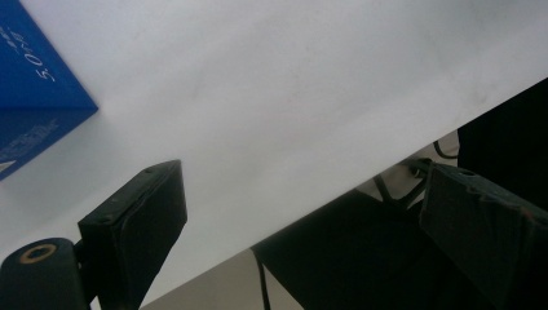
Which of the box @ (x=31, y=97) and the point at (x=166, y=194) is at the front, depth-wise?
the point at (x=166, y=194)
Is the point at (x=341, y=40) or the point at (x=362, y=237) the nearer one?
the point at (x=341, y=40)
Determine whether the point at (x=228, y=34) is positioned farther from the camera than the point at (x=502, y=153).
no
